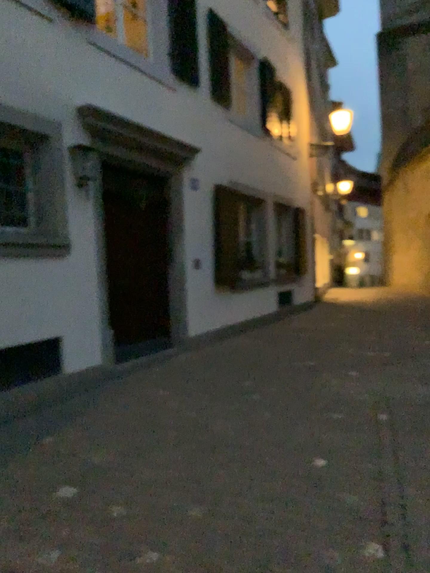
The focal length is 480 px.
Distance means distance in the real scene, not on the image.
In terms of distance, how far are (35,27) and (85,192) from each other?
147 cm

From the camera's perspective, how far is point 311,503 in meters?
2.61

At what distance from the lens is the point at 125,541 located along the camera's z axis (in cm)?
230

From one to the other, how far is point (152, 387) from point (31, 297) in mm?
1441

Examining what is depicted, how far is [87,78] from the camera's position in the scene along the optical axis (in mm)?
4727

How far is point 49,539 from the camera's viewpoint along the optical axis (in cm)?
233

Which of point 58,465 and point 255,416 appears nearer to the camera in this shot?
point 58,465

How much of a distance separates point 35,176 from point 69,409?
2101 millimetres

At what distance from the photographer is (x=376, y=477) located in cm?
290

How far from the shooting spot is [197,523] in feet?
7.99

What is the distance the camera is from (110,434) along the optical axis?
3590 millimetres

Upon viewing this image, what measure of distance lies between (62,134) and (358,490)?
3.84 m

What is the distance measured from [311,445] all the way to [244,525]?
1095 millimetres

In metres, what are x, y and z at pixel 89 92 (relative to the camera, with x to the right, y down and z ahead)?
(-1.22, -1.85, 4.74)

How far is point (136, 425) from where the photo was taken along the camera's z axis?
376 centimetres

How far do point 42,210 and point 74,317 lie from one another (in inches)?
41.2

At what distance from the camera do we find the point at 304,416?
3963 mm

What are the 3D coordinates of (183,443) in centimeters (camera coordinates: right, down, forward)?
(-21, 115, 341)

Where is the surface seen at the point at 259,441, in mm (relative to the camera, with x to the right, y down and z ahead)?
(326, 1145, 3449)
